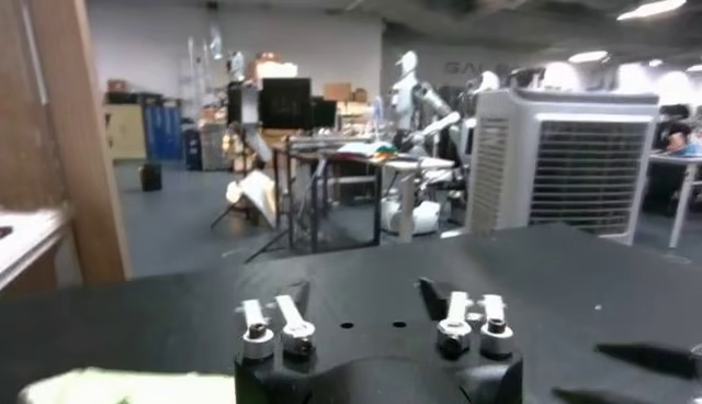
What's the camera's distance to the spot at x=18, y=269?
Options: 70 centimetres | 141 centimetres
70 centimetres
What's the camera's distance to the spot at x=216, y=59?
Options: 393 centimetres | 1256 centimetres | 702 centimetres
702 centimetres
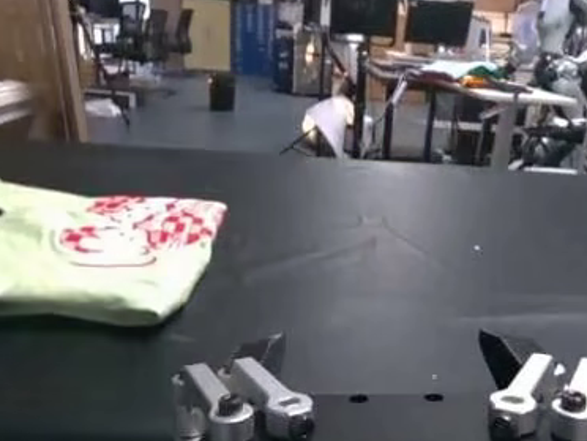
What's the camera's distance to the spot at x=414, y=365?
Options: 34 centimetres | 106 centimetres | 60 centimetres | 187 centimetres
34 centimetres
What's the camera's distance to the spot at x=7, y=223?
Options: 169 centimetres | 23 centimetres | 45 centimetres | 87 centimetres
45 centimetres
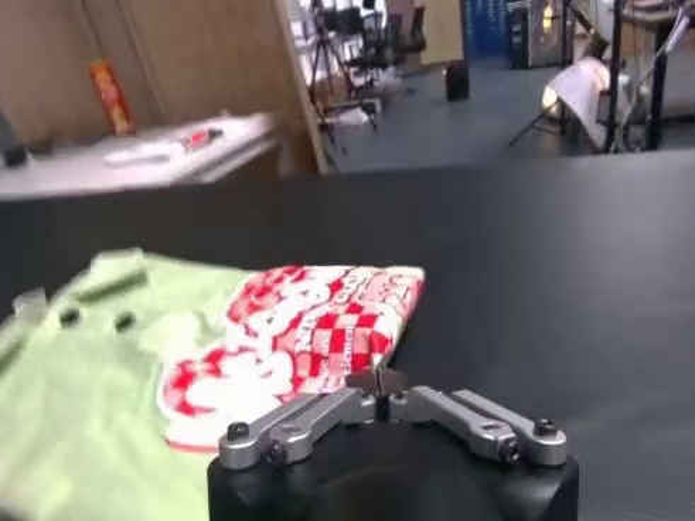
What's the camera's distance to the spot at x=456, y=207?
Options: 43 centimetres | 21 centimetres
43 centimetres
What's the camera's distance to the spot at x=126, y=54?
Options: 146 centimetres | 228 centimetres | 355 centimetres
146 centimetres
